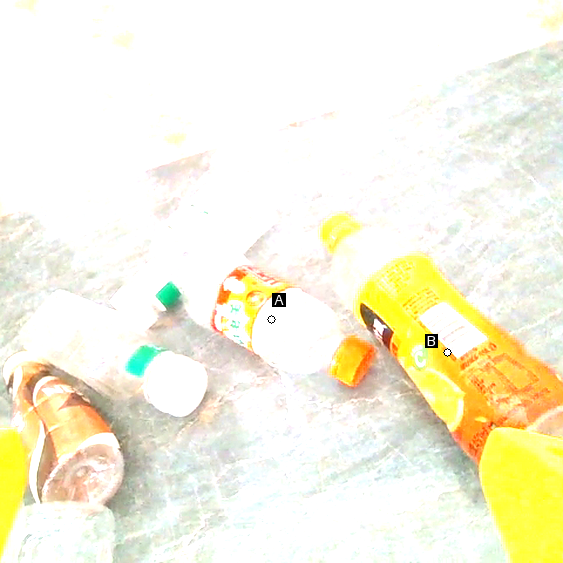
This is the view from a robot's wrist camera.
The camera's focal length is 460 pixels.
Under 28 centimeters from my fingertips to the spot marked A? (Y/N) Y
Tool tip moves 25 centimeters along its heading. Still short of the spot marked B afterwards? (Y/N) N
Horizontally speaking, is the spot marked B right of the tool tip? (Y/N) Y
